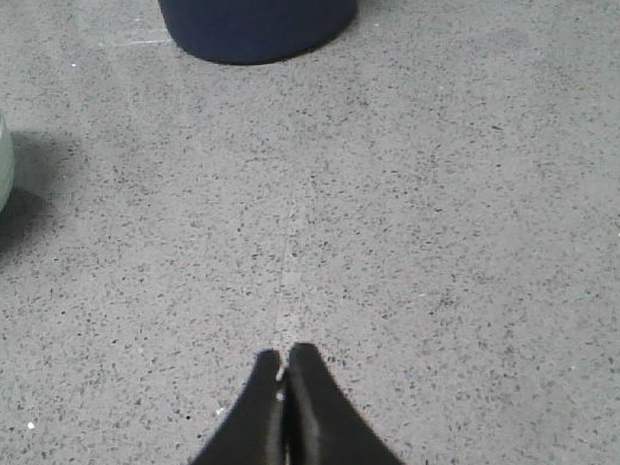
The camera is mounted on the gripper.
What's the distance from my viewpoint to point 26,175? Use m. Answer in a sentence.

Point 26,175 has a depth from the camera of 0.380 m.

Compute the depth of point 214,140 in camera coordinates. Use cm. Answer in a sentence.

Looking through the camera, point 214,140 is about 38.4 cm away.

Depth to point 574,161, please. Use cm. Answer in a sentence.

The depth of point 574,161 is 34.0 cm.

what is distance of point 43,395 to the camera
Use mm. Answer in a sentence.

The range from the camera to point 43,395 is 274 mm.

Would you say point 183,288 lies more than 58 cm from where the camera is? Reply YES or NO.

NO

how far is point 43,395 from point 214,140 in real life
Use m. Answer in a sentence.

The distance from point 214,140 to point 43,395 is 0.189 m.

